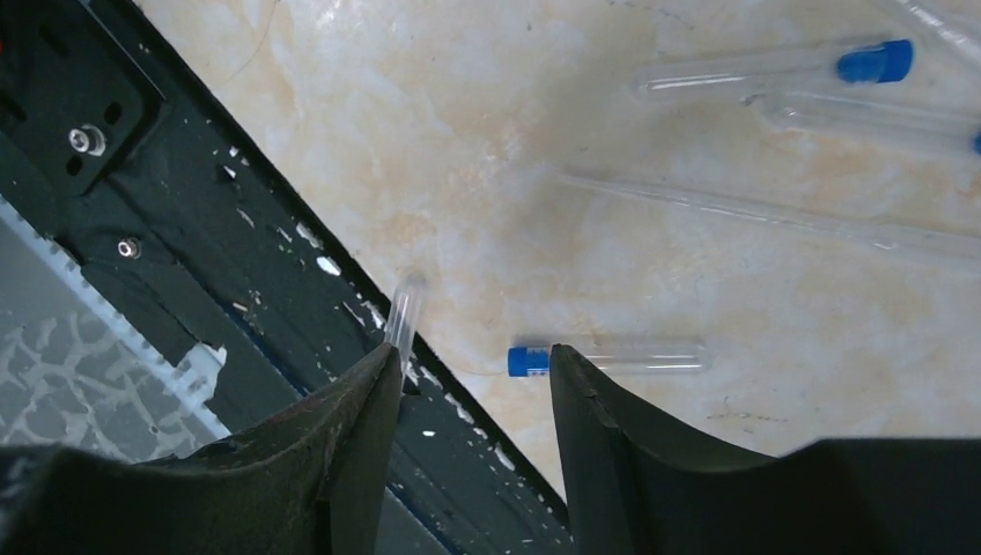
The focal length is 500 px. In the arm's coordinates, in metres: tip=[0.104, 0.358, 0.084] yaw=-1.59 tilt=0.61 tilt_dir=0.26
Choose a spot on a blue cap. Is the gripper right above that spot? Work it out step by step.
Blue cap: pixel (877, 64)
Spot straight below the gripper: (510, 283)
Gap right in the picture ≈ 0.116 m
Gap up in the picture ≈ 0.084 m
Picture right, in the arm's axes = (cos(yaw), sin(yaw)) = (cos(-1.59), sin(-1.59)) = (-0.019, -1.000)
Picture up, in the arm's axes = (-sin(yaw), cos(yaw)) = (1.000, -0.019)
Move = gap right * picture right + gap up * picture up = 0.116 * (-0.019, -1.000) + 0.084 * (1.000, -0.019) = (0.082, -0.118) m
New position = tip + move = (0.104, 0.358) + (0.082, -0.118) = (0.186, 0.240) m
Distance to move = sqrt(0.082^2 + (-0.118)^2) = 0.144 m
Lined up (within 0.02 m)? 0.144 >= 0.02, so no
